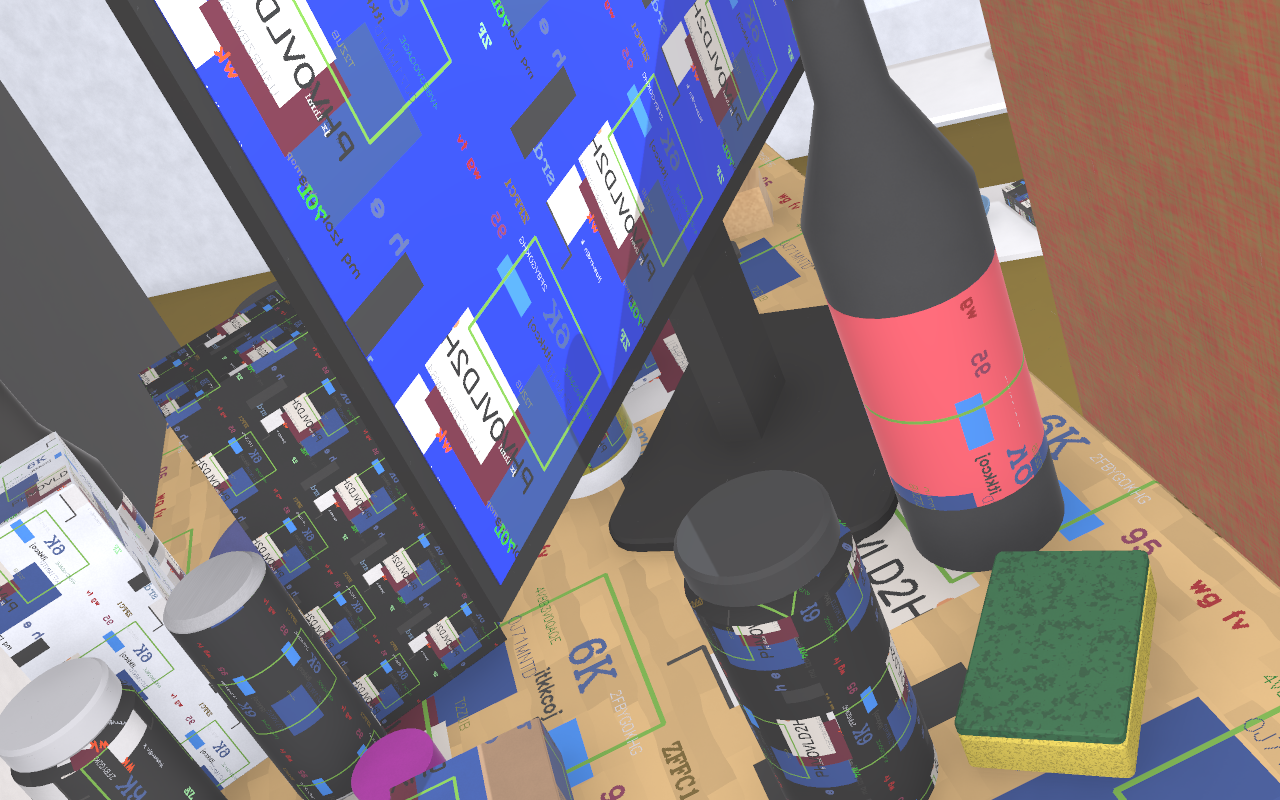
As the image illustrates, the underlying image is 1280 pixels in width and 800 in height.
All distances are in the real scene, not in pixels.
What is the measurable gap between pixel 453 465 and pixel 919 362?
206 mm

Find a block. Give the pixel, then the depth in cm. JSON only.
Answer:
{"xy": [749, 208], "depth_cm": 99.3}

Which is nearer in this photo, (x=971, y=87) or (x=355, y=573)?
(x=355, y=573)

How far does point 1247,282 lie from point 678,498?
52.7 centimetres

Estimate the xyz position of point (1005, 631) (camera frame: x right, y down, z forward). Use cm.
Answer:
(15.5, 9.8, 55.8)

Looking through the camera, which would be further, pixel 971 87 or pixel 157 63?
pixel 971 87

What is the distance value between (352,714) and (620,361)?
0.226m

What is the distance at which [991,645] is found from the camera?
55.5 centimetres

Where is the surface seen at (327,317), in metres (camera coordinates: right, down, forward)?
(-0.105, -0.028, 0.442)

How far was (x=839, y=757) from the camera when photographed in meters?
0.501

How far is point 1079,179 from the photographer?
3.951 ft

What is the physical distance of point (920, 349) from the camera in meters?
0.561

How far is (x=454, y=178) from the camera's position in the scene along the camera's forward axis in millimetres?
510

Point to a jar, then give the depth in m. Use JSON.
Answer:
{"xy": [804, 640], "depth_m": 0.469}

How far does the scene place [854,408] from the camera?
2.482 ft

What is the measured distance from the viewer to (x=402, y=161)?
1.585ft

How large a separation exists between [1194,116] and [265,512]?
722mm

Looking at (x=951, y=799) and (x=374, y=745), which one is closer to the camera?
(x=951, y=799)

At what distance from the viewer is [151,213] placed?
404.6 centimetres
